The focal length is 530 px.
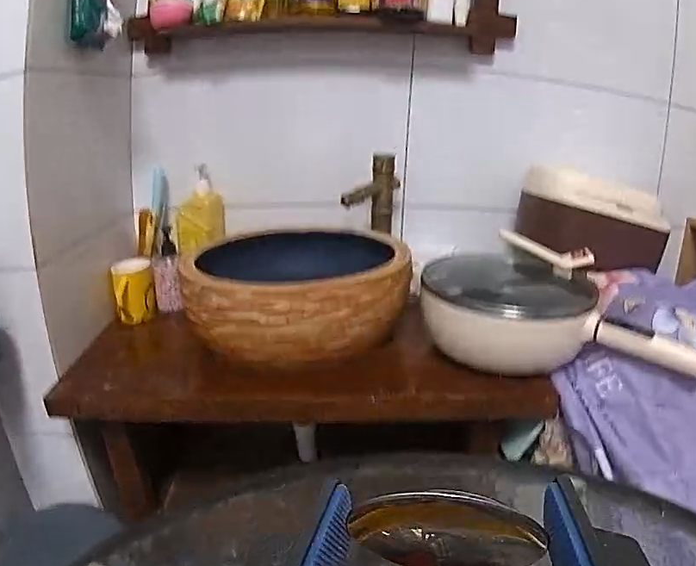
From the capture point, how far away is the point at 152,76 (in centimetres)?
102.6

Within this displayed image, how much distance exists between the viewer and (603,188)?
2.921ft

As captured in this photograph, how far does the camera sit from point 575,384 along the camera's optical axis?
0.731 m

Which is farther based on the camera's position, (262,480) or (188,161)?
(188,161)

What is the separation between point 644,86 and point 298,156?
78.3 cm

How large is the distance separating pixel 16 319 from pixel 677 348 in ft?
3.354

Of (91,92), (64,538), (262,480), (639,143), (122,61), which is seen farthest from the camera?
(639,143)

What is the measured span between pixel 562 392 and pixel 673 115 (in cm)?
77.2

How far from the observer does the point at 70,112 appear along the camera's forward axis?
794 millimetres

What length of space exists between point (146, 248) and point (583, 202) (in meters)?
0.860

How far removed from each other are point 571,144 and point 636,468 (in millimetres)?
717

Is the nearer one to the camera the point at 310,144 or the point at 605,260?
the point at 605,260

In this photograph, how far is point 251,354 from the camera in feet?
2.485

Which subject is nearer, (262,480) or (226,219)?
(262,480)

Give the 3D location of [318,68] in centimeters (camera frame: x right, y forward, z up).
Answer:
(-7.5, 102.4, 43.9)

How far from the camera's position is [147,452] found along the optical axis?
83.2cm

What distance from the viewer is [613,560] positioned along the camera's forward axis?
7.5cm

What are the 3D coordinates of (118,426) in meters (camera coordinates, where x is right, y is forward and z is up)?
(-0.369, 0.757, -0.209)

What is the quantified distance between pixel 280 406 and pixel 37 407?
468mm

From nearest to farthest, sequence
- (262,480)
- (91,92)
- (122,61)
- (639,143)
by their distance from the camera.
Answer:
(262,480) < (91,92) < (122,61) < (639,143)

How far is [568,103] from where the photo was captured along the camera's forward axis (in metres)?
1.032

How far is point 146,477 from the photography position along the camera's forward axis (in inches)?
31.95

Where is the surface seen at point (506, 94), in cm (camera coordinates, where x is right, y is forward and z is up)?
(31.6, 103.1, 40.6)
